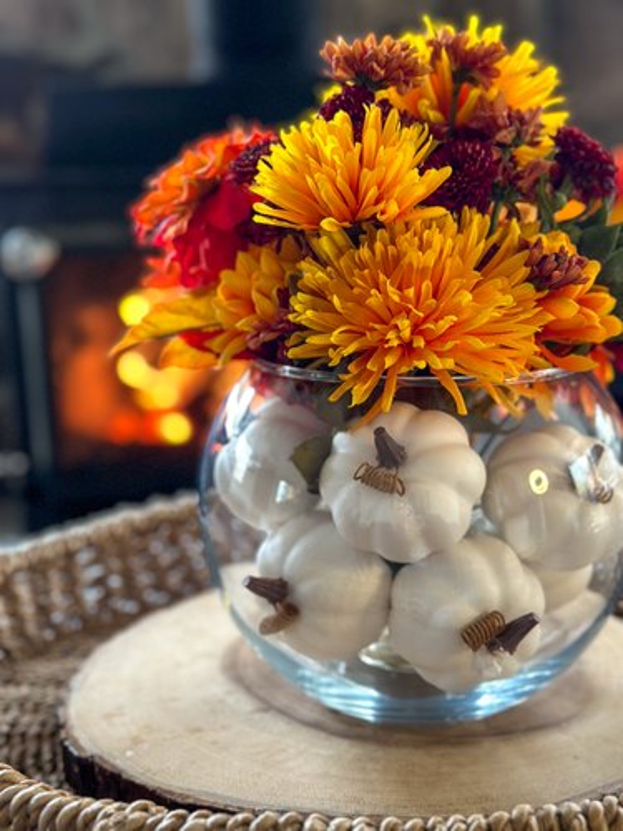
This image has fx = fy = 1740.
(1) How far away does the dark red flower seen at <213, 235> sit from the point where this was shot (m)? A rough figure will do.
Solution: 0.76 meters
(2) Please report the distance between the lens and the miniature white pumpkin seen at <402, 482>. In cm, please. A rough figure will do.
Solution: 70 centimeters
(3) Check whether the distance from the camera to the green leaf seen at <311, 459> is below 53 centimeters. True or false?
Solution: false
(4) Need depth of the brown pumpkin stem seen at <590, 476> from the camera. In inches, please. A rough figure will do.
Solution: 29 inches
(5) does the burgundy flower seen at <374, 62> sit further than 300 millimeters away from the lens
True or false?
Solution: true
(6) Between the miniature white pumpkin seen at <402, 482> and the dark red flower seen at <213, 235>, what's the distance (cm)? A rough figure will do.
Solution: 14 centimeters
